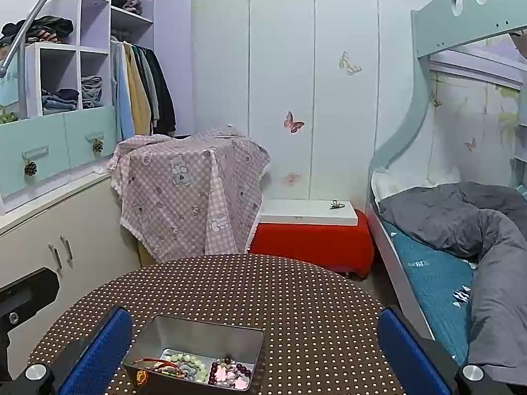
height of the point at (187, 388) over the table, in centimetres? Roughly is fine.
approx. 5 centimeters
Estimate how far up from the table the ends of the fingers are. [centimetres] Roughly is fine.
approx. 23 centimeters
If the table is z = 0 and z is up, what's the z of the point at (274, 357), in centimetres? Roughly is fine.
approx. 0 centimeters
